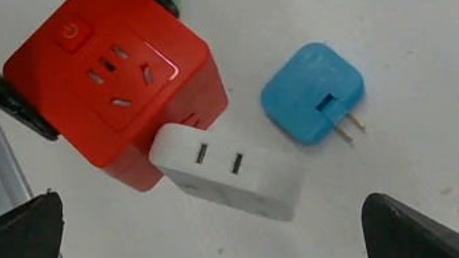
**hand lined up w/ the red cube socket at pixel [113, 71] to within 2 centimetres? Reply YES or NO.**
NO

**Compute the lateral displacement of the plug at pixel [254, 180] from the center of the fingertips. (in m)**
About 0.014 metres right.

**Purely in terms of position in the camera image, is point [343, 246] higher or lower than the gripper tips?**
Point [343, 246] is lower in the camera image.

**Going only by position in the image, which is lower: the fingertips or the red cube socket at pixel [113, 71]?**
In the image, the fingertips appear lower than the red cube socket at pixel [113, 71].

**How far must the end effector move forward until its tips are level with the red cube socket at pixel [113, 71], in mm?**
Roughly 61 millimetres.

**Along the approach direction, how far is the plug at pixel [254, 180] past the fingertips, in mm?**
About 21 millimetres.

